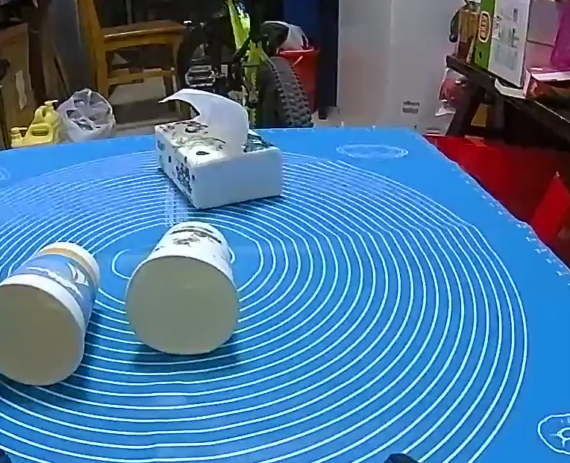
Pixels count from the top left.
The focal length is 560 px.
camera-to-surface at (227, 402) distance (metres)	0.30
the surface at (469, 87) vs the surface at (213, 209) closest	surface at (213, 209)
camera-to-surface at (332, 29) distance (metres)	2.26
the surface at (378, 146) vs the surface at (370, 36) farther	surface at (370, 36)
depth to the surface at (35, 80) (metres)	1.82
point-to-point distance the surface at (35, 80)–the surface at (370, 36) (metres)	1.17
